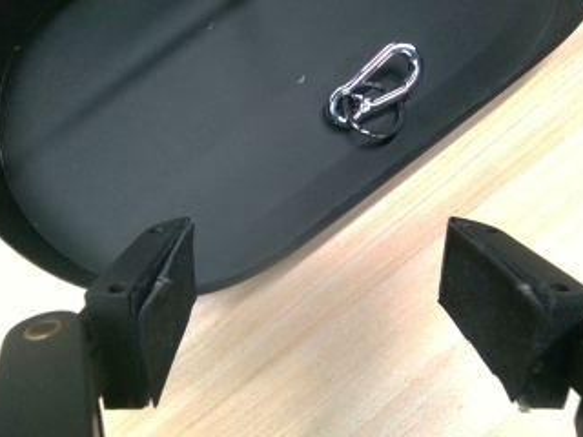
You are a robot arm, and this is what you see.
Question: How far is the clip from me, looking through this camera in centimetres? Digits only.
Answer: 18.6

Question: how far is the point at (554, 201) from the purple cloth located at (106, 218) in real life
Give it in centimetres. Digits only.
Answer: not found

